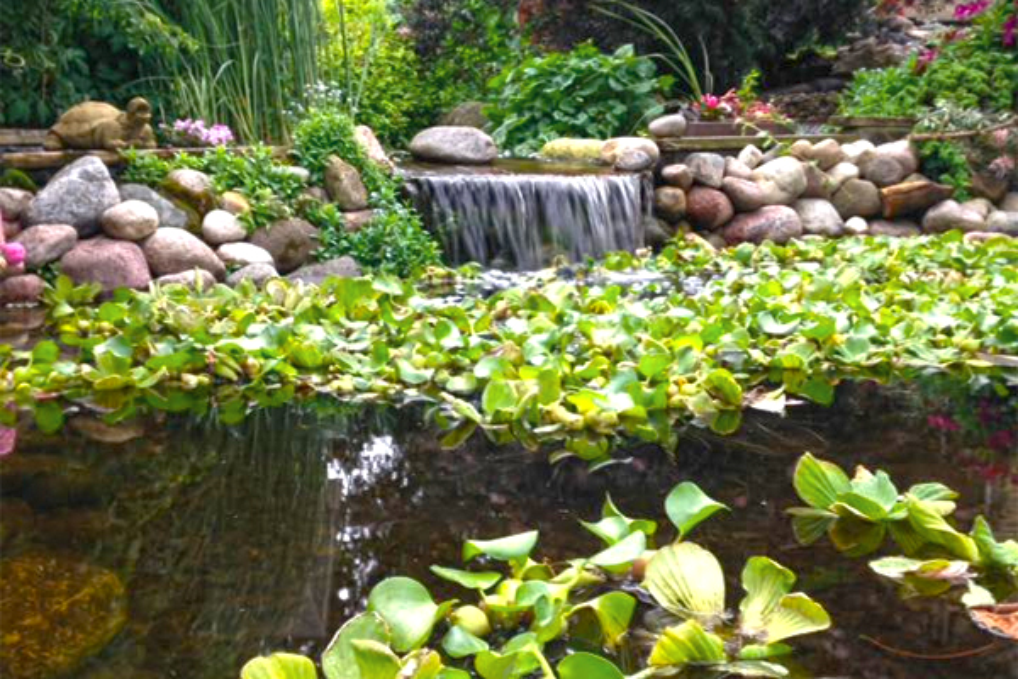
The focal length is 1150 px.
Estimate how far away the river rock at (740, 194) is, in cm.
789.8
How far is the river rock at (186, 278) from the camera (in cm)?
543.8
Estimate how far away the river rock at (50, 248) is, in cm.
546.9
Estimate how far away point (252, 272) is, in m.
5.711
